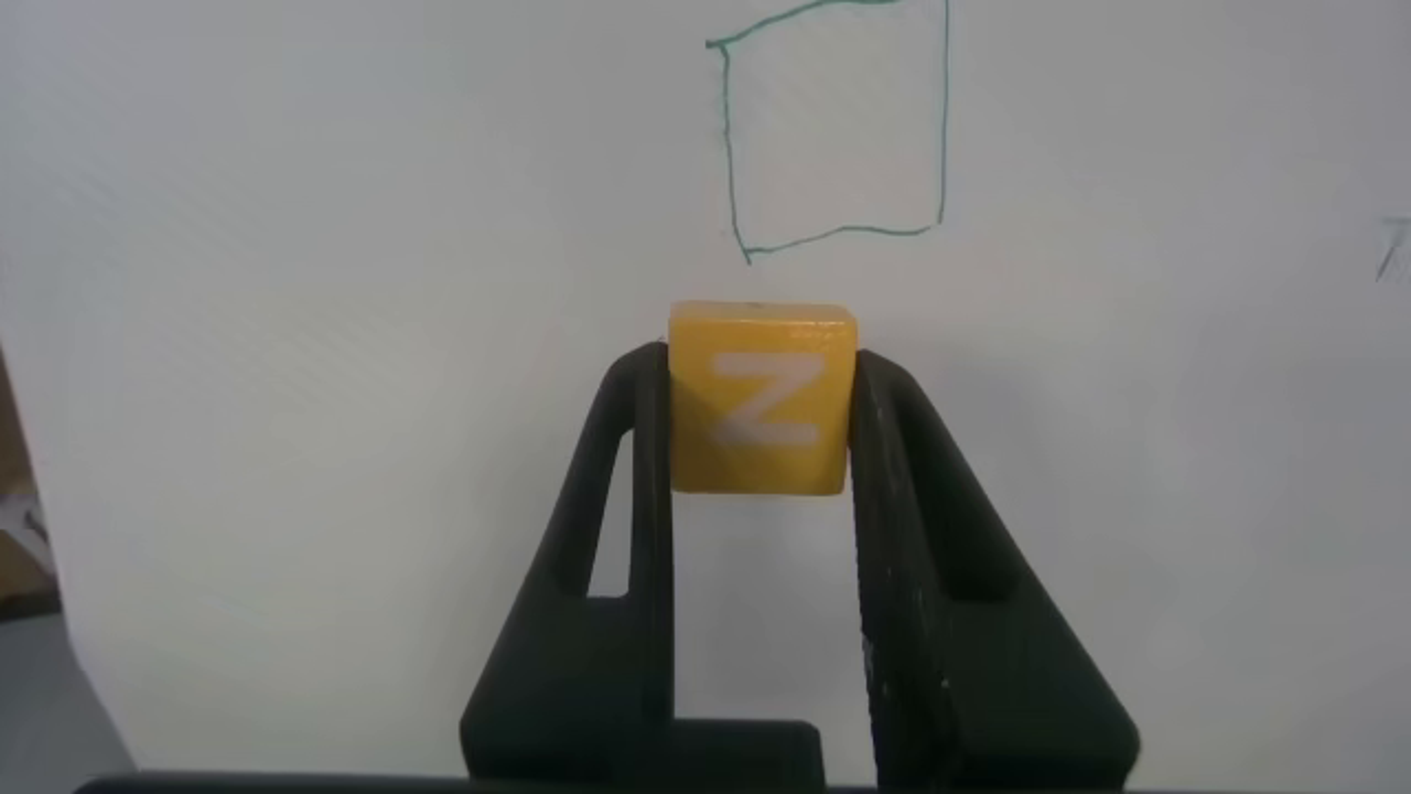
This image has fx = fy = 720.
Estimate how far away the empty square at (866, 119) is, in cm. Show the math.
Actual span ~ 4.9 cm
Opposite edges: (723, 139), (946, 109)
Apparent span = sqrt((946 - 723)**2 + (139 - 109)**2) = 225 px
Depth = focal length * actual span / apparent span = 720 * 4.9 / 225 = 15.7 cm
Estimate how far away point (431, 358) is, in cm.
17.1
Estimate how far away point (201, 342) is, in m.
0.167
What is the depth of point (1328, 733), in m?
0.226
